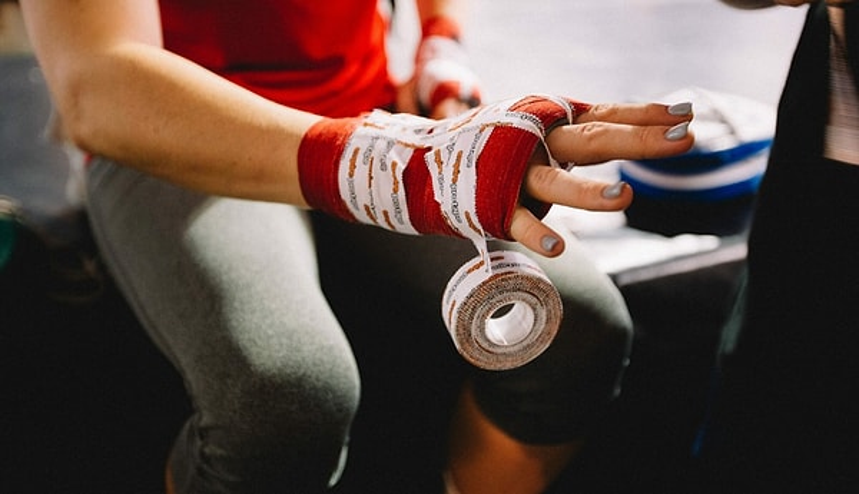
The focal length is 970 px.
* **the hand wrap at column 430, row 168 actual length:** 183 millimetres.
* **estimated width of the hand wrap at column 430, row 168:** 72 millimetres.
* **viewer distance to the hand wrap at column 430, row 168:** 599 millimetres.
